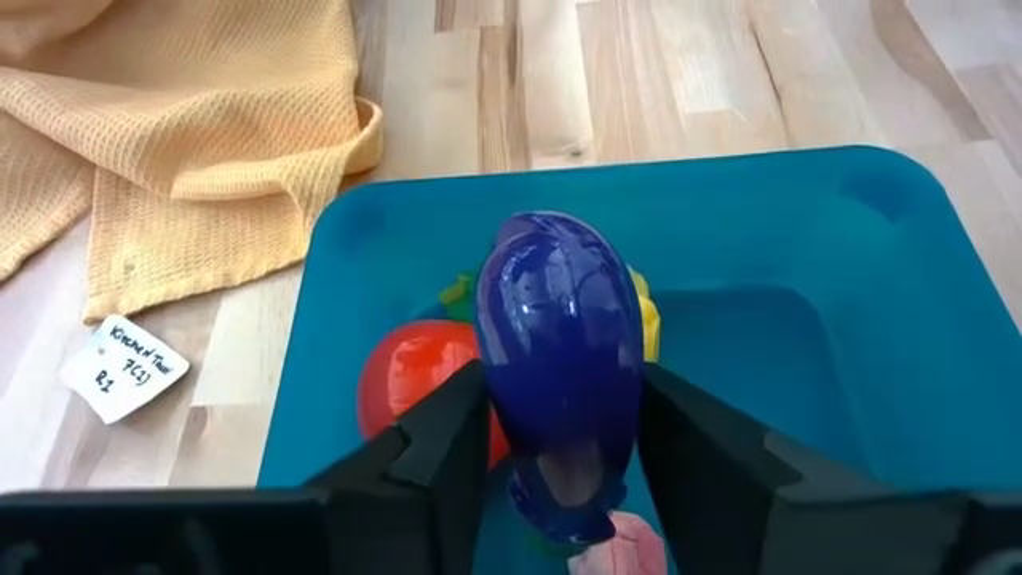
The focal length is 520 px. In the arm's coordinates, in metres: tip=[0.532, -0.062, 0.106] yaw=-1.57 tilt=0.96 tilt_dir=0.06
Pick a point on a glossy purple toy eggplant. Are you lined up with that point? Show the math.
Glossy purple toy eggplant: pixel (559, 317)
Spot straight below the gripper: (563, 383)
Offset right in the picture ≈ 0.000 m
Offset up in the picture ≈ -0.005 m (measured in the arm's xy plane; from this camera angle, the point appears above the landing spot)
Picture right, in the arm's axes = (cos(yaw), sin(yaw)) = (cos(-1.57), sin(-1.57)) = (0.001, -1.000)
Picture up, in the arm's axes = (-sin(yaw), cos(yaw)) = (1.000, 0.001)
Move = offset right × picture right + offset up × picture up = 0.000 × (0.001, -1.000) + (-0.005) × (1.000, 0.001) = (-0.005, 0.000) m
Target = tip + move = (0.532, -0.062) + (-0.005, 0.000) = (0.527, -0.062) m
Length of the move = √((-0.005)² + 0.000²) = 0.005 m
Lined up (within 0.02 m)? 0.005 < 0.02, so yes
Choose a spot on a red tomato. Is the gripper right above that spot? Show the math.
Red tomato: pixel (427, 348)
Spot straight below the gripper: (563, 383)
Offset right in the picture ≈ -0.042 m
Offset up in the picture ≈ 0.031 m
Picture right, in the arm's axes = (cos(yaw), sin(yaw)) = (cos(-1.57), sin(-1.57)) = (0.001, -1.000)
Picture up, in the arm's axes = (-sin(yaw), cos(yaw)) = (1.000, 0.001)
Move = offset right × picture right + offset up × picture up = -0.042 × (0.001, -1.000) + 0.031 × (1.000, 0.001) = (0.031, 0.042) m
Target = tip + move = (0.532, -0.062) + (0.031, 0.042) = (0.563, -0.020) m
Length of the move = √(0.031² + 0.042²) = 0.052 m
Lined up (within 0.02 m)? 0.052 ≥ 0.02, so no
